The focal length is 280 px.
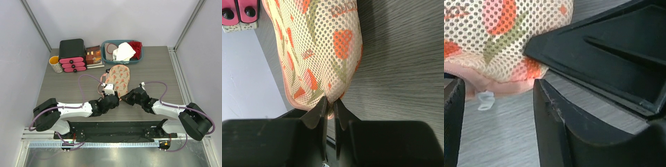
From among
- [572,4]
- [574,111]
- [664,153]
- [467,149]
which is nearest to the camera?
[664,153]

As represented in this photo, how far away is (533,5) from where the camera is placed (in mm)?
171

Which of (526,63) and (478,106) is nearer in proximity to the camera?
(526,63)

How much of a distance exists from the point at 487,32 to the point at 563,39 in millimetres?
44

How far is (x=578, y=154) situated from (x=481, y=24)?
0.111m

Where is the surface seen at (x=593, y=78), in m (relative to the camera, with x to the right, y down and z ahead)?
(0.020, -0.003, 0.158)

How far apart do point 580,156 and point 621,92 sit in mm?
85

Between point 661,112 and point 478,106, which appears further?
point 478,106

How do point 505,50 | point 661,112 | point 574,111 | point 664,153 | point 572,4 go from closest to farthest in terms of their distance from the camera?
point 664,153
point 574,111
point 661,112
point 505,50
point 572,4

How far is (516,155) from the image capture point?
232mm

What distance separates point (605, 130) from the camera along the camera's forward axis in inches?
3.34

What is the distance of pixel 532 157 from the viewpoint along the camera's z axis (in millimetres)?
239

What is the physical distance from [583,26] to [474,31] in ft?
0.206

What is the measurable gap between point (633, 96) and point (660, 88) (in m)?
0.018

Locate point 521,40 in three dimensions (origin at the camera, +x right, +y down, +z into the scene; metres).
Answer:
(-0.020, -0.026, 0.169)

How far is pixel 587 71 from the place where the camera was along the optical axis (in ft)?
0.525

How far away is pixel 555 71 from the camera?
0.174 meters

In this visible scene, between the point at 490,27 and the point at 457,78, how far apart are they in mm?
34

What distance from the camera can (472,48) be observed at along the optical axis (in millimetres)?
155

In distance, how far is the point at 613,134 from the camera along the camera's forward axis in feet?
0.266

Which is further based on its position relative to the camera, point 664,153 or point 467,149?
point 467,149

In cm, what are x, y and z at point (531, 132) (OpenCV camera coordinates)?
(-2.0, 4.0, 23.9)

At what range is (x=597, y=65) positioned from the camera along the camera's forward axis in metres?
0.159
